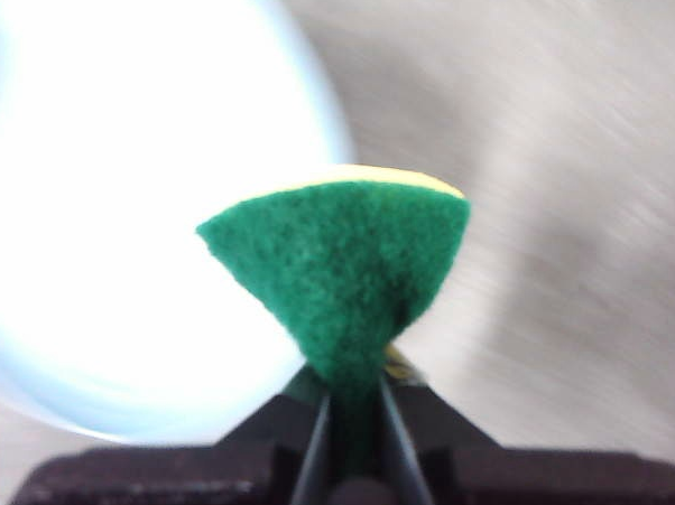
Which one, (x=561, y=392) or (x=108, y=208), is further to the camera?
(x=108, y=208)

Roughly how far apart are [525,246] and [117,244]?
0.200 meters

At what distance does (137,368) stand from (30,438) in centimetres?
9.0

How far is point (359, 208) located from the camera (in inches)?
3.83

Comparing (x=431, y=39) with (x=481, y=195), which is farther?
(x=431, y=39)

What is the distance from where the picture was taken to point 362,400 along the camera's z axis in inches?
3.98

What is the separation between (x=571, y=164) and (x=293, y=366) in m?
0.173

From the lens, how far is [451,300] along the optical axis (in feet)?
0.819

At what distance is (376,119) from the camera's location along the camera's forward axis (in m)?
0.288

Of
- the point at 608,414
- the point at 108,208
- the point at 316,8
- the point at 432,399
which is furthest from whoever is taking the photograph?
the point at 316,8

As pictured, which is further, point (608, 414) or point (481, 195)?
point (481, 195)

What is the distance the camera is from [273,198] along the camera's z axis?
99 mm

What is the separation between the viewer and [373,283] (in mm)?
98

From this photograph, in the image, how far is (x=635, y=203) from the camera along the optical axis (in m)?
0.235

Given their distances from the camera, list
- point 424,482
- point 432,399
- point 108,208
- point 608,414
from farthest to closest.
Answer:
1. point 108,208
2. point 608,414
3. point 432,399
4. point 424,482

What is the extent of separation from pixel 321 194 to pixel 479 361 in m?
0.169

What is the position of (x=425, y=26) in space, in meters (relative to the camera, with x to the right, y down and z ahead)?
(0.051, -0.132, 0.294)

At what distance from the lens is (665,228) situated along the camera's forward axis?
228 mm

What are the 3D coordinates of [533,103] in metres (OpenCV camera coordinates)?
(0.103, -0.079, 0.264)

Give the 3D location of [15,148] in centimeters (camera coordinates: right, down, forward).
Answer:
(-15.9, -5.2, 25.6)

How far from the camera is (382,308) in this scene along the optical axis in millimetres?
100

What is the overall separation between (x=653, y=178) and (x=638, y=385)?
0.097 meters

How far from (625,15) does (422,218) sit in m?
0.241
